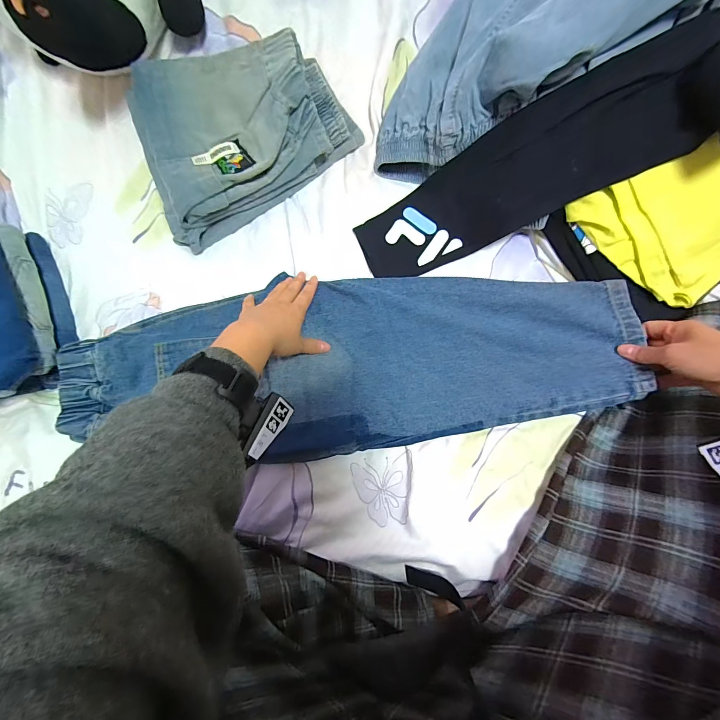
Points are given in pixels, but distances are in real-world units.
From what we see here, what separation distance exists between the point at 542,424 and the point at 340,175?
1.438ft

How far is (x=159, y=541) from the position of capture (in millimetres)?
179

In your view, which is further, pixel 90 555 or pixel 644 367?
pixel 644 367

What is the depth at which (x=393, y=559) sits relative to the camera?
16.38 inches

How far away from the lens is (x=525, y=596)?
35.0 centimetres

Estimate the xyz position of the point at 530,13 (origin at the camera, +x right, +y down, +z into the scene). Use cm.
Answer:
(17.5, -35.6, 34.9)

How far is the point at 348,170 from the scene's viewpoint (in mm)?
487

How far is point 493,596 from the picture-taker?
0.379m

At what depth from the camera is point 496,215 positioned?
0.428m

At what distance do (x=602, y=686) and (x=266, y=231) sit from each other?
610 millimetres

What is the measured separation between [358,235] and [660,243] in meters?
0.368

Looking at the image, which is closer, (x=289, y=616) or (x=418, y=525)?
(x=289, y=616)

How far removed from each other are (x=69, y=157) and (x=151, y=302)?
255mm

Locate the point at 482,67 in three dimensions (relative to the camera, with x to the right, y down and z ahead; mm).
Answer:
(130, -310, 360)

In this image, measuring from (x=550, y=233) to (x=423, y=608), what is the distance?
1.604ft

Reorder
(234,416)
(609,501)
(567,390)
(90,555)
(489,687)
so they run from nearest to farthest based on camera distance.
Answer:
(90,555)
(234,416)
(489,687)
(609,501)
(567,390)

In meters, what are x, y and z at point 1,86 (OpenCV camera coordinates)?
(-0.535, -0.408, 0.507)

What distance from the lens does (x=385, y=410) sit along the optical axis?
426 millimetres

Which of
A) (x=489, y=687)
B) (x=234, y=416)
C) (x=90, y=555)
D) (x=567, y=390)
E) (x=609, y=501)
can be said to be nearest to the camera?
(x=90, y=555)

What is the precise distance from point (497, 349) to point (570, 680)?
0.322 meters

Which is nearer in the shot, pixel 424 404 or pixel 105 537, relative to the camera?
pixel 105 537

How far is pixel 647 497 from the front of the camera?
1.147 ft

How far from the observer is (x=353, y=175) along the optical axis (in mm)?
485
